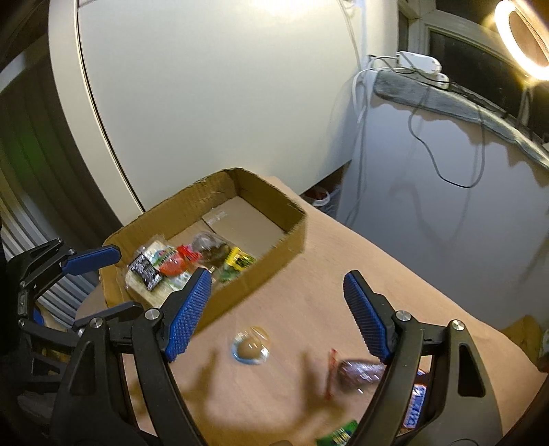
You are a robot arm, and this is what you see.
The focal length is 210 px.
> What distance separates the spot at <449, 254> from the camera in centimeters?
The scene depth at the spot at <449, 254> is 52.8 cm.
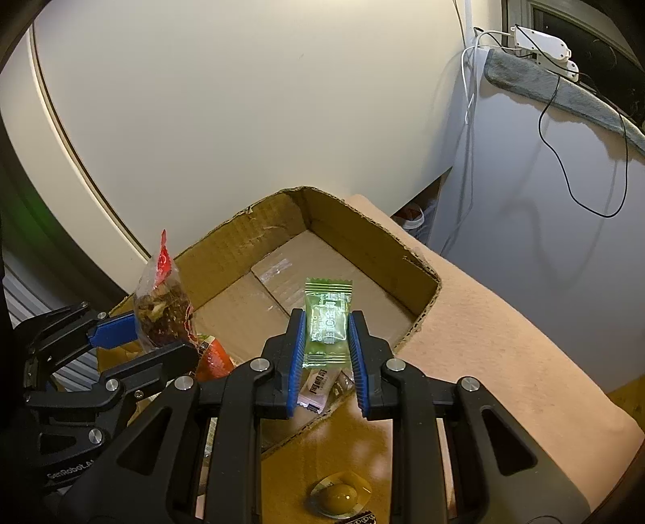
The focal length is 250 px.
> What distance separates the spot at <437, 168> from the camera in centimeters?
The scene depth at the spot at <437, 168> is 49.7 cm.
